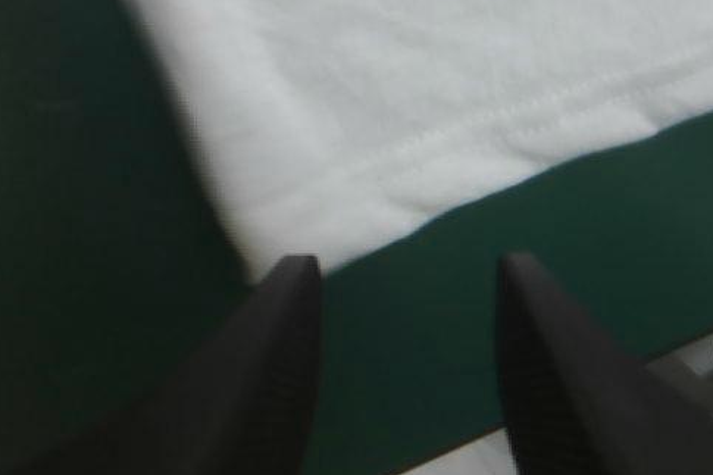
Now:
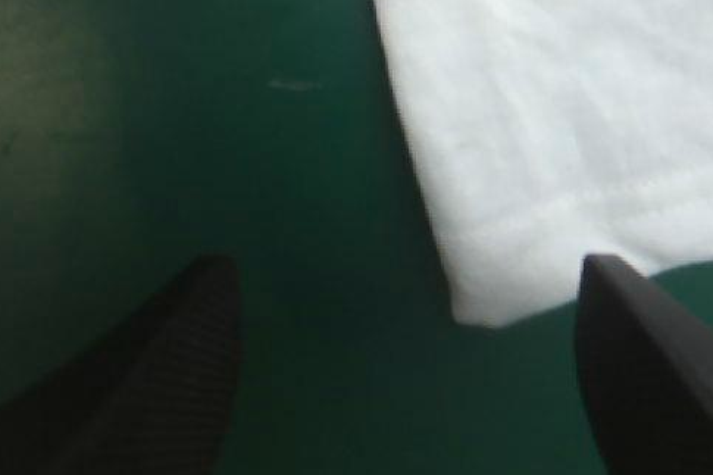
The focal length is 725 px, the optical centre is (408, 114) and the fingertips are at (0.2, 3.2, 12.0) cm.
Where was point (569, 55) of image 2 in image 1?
[316, 46]
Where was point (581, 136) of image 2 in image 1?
[339, 114]
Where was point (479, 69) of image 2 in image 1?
[234, 68]
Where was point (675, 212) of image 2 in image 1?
[432, 167]
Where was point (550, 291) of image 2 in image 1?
[331, 256]
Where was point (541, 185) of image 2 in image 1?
[312, 163]
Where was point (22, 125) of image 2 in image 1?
out of view
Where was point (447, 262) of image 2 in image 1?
[235, 241]
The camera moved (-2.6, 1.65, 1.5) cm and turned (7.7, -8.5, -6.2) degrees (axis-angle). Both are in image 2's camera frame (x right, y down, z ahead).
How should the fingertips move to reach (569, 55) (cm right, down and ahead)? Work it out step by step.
Same point in image 1: (316, 46)
Lens distortion: small
With the camera's turn undone = (316, 46) rotated by (-7.7, 8.5, 6.2) degrees = (427, 140)
Shift in x = 427 − 569 = -142 px
Pixels from centre = 427 − 408 = 19 px
Depth = (focal length × move right − pixels from centre × move ahead) / shift = (725 × (-2.6) − 19 × 1.5) / (-142) = (-1885 − 28.5) / (-142) = -1913.5 / (-142) = 13.5 cm
Right of the camera = (x − centre x) × depth / focal length = (569 − 408) × 13.5 / 725 = 3.0 cm
Down from the camera = (y − centre y) × depth / focal length = (55 − 114) × 13.5 / 725 = -1.1 cm
Offset = (right, down, depth) − fingertips = (3.0, -1.1, 13.5) − (0.2, 3.2, 12.0) = (2.8, -4.3, 1.5) cm
Between the fingers? no
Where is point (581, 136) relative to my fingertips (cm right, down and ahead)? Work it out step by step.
Same point in image 1: (339, 114)
Lens distortion: small
With the camera's turn undone = (339, 114) rotated by (-7.7, 8.5, 6.2) degrees = (442, 210)
Shift in x = 442 − 581 = -139 px
Pixels from centre = 442 − 408 = 34 px
Depth = (focal length × move right − pixels from centre × move ahead) / shift = (725 × (-2.6) − 34 × 1.5) / (-139) = (-1885 − 51) / (-139) = -1936 / (-139) = 13.9 cm
Right of the camera = (x − centre x) × depth / focal length = (581 − 408) × 13.9 / 725 = 3.3 cm
Down from the camera = (y − centre y) × depth / focal length = (136 − 114) × 13.9 / 725 = 0.4 cm
Offset = (right, down, depth) − fingertips = (3.3, 0.4, 13.9) − (0.2, 3.2, 12.0) = (3.1, -2.8, 1.9) cm
Between the fingers? no
